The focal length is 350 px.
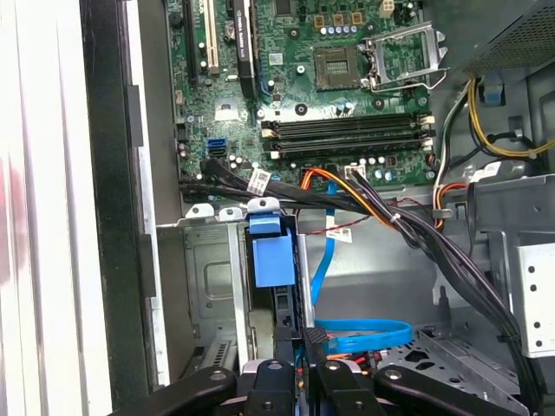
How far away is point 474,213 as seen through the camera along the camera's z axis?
26.2cm

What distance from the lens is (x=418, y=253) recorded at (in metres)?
0.347

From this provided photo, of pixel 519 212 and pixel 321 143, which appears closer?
pixel 519 212

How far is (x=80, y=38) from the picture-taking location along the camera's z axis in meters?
0.169

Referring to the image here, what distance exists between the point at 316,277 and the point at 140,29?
0.206m

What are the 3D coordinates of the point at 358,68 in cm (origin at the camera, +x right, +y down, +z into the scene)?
(8.1, -13.9, 33.2)

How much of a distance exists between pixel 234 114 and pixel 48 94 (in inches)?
7.61

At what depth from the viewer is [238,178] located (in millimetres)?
267

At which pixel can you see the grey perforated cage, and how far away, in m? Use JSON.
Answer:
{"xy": [207, 291], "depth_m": 0.337}

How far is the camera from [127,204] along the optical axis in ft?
0.551

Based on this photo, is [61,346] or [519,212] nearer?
[519,212]

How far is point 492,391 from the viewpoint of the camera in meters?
0.220

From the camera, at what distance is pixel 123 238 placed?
167 mm

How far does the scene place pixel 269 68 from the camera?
331 mm

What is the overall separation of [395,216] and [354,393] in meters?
0.197

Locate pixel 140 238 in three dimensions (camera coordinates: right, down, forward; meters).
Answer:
(-0.067, 0.014, 0.172)

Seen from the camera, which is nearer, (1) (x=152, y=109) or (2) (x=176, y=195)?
(1) (x=152, y=109)

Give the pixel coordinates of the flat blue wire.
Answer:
[373,341]

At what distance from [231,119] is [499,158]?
0.257 m
